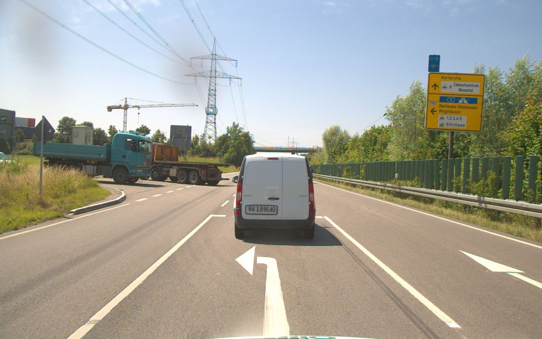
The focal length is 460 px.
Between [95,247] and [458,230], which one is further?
[458,230]

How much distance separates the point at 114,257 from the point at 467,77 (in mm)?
18082

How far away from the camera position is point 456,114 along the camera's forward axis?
68.1 feet

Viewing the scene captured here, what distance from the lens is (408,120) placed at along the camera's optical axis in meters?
30.3

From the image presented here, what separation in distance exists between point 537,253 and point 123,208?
1270cm

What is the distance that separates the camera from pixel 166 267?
273 inches

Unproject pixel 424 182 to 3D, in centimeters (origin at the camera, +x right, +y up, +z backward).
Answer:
(669, -66, -2040)

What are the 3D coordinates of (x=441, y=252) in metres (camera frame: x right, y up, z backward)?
(3.07, -1.52, -8.46)

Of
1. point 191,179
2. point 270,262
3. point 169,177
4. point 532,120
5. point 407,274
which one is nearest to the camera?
point 407,274

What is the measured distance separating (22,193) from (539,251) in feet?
52.8

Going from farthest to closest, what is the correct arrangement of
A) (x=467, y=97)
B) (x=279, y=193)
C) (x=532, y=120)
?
(x=467, y=97) > (x=532, y=120) > (x=279, y=193)

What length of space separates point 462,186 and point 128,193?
16181mm

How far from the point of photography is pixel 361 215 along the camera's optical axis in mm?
14877

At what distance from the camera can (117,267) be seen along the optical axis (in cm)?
690

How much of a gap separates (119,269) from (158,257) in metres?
1.01

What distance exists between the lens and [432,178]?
63.9 feet

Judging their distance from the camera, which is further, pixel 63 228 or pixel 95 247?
pixel 63 228

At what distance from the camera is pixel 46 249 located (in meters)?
8.23

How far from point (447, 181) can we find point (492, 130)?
257 inches

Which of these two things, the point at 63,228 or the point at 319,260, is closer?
the point at 319,260

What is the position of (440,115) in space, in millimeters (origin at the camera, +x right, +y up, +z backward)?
(7503, 2197, -20713)

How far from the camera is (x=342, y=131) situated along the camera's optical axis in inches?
2641

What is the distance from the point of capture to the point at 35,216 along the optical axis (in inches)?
477
